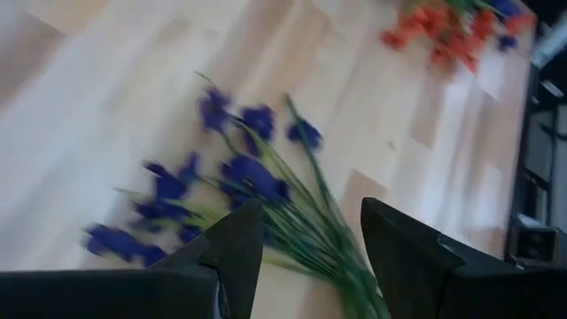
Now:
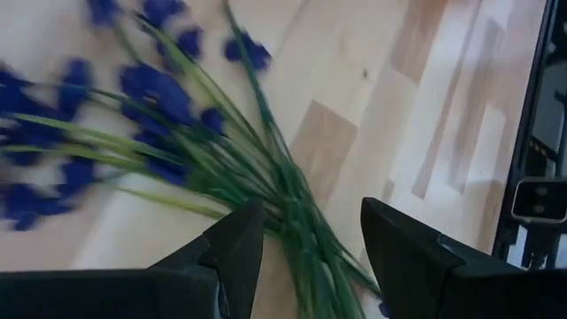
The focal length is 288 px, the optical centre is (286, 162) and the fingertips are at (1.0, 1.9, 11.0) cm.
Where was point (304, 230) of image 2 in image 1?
[356, 279]
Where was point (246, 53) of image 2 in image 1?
[305, 134]
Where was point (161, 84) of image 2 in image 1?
[250, 168]
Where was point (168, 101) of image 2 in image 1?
[257, 181]
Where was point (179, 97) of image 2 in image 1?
[265, 178]
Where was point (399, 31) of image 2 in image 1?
[415, 107]
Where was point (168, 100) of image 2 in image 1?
[257, 180]
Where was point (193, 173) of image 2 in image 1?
[273, 234]
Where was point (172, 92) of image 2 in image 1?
[259, 173]
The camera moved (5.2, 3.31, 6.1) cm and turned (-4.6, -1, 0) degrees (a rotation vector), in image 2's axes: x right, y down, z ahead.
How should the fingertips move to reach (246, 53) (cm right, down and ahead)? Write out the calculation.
In image 1: (305, 134)
Lens distortion: small
With the camera's turn undone = (305, 134) rotated by (4.6, 1, 0) degrees = (310, 110)
Parallax in x = 310 − 246 = 64 px
Pixels from centre = 310 − 286 = 24 px
Depth = (focal length × move right − pixels from centre × move ahead) / parallax = (288 × 5.2 − 24 × 6.1) / 64 = (1497.6 − 146.4) / 64 = 1351.2 / 64 = 21.1 cm
Right of the camera = (x − centre x) × depth / focal length = (246 − 286) × 21.1 / 288 = -2.9 cm
Down from the camera = (y − centre y) × depth / focal length = (53 − 162) × 21.1 / 288 = -8.0 cm
Offset = (right, down, depth) − fingertips = (-2.9, -8.0, 21.1) − (1.0, 1.9, 11.0) = (-3.9, -9.9, 10.1) cm
Between the fingers? no
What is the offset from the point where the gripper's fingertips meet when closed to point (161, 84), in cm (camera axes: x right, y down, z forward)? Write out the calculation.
In image 1: (250, 168)
Lens distortion: small
With the camera's turn undone = (250, 168) rotated by (4.6, 1, 0) degrees = (255, 145)
Parallax in x = 255 − 161 = 94 px
Pixels from centre = 255 − 286 = -31 px
Depth = (focal length × move right − pixels from centre × move ahead) / parallax = (288 × 5.2 − (-31) × 6.1) / 94 = (1497.6 − (-189.1)) / 94 = 1686.7 / 94 = 17.9 cm
Right of the camera = (x − centre x) × depth / focal length = (161 − 286) × 17.9 / 288 = -7.8 cm
Down from the camera = (y − centre y) × depth / focal length = (84 − 162) × 17.9 / 288 = -4.8 cm
Offset = (right, down, depth) − fingertips = (-7.8, -4.8, 17.9) − (1.0, 1.9, 11.0) = (-8.8, -6.7, 6.9) cm
Between the fingers? no
